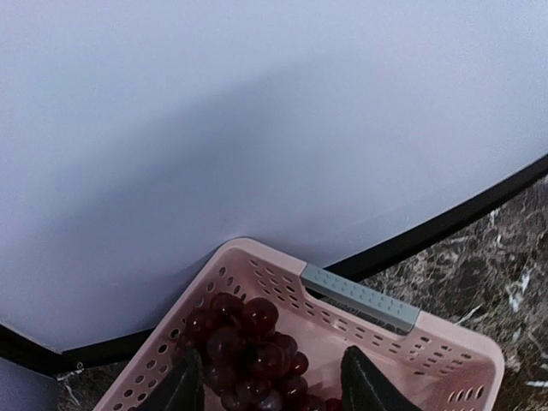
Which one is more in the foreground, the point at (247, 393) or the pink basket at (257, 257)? The point at (247, 393)
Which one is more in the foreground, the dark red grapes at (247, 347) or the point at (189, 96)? The point at (189, 96)
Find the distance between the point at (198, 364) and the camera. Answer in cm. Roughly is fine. Approx. 9 centimetres
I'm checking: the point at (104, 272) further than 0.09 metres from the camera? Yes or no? Yes
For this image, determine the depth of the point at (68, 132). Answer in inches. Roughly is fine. Approx. 5 inches
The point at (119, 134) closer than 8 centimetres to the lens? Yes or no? No
